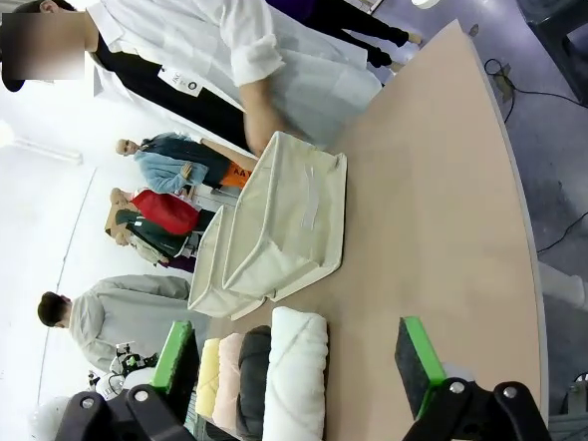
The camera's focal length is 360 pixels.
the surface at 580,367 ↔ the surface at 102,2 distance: 149.0 cm
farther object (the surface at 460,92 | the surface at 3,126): The surface at 3,126
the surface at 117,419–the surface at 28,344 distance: 520.8 cm
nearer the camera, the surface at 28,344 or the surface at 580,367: The surface at 580,367
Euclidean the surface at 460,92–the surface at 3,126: 629.1 cm
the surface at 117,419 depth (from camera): 8.5 cm
